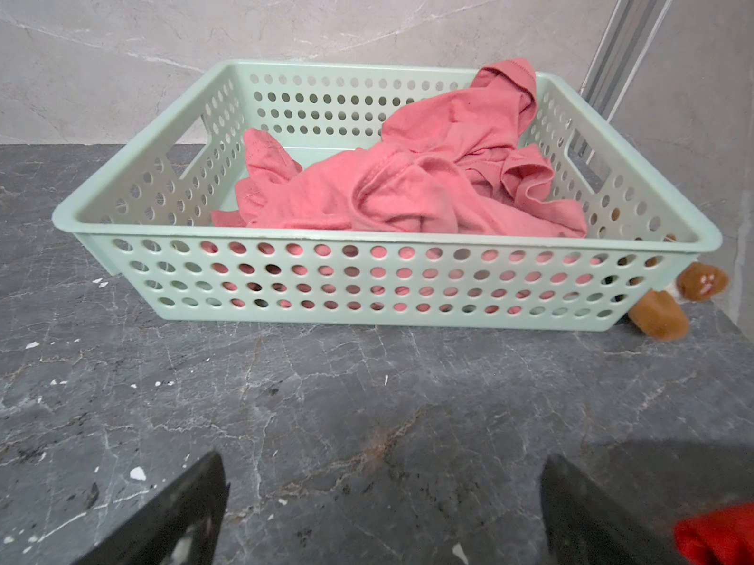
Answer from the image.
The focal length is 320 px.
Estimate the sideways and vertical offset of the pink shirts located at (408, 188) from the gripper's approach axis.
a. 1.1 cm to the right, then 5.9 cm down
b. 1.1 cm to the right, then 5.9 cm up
b
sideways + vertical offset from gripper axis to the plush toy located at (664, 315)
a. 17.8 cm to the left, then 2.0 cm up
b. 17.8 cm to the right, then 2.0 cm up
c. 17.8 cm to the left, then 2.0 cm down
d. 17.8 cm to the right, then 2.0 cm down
d
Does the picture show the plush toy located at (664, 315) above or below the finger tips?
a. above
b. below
a
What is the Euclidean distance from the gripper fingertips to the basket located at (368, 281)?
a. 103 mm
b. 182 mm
a
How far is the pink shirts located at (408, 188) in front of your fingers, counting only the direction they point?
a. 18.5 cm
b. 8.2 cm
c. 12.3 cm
b
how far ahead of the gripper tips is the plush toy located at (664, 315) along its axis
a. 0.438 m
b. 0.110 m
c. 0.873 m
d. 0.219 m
b
